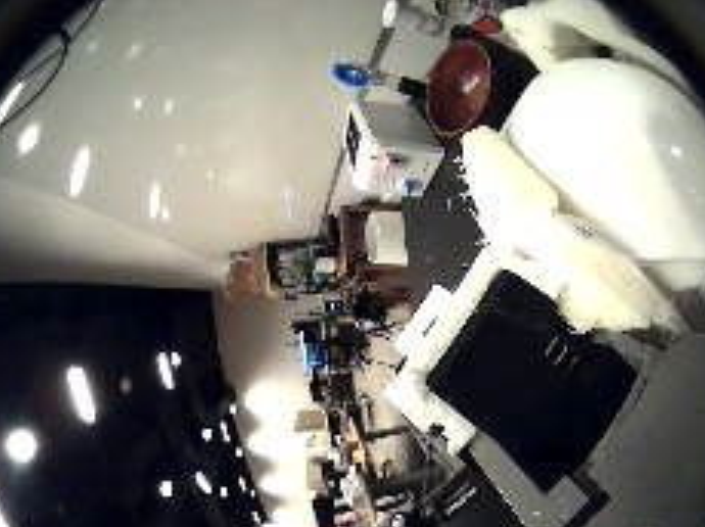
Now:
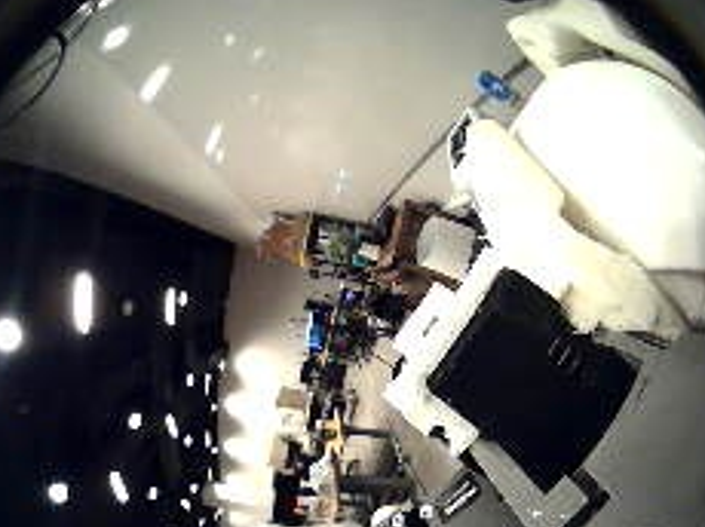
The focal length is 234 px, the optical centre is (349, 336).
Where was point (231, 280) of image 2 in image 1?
[216, 326]
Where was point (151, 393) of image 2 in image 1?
[173, 458]
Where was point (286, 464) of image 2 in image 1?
[324, 485]
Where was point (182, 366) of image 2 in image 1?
[194, 422]
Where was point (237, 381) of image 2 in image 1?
[252, 420]
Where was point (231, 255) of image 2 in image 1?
[209, 302]
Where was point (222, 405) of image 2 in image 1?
[246, 448]
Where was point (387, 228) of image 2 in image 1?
[335, 237]
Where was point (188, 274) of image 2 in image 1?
[172, 334]
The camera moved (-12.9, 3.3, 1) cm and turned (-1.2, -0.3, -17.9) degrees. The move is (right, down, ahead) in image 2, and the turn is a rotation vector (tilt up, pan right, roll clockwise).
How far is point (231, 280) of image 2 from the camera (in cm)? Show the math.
Match in image 1: (216, 326)
Lens distortion: too large to triangulate
Depth ≈ 583.7 cm
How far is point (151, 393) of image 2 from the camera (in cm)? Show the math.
Match in image 1: (173, 458)
Lens distortion: too large to triangulate
Depth ≈ 358.0 cm
